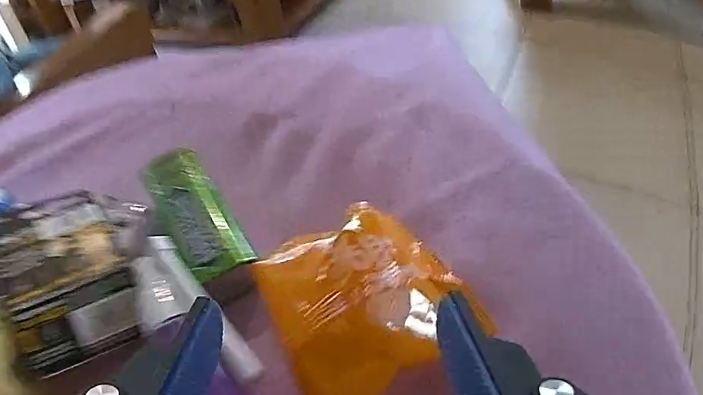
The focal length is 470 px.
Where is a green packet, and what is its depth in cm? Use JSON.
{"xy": [196, 213], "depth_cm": 17.6}
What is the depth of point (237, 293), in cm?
16.1
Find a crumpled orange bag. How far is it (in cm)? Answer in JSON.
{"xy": [356, 304], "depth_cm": 12.6}
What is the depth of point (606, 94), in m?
1.198
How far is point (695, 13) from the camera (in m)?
1.422
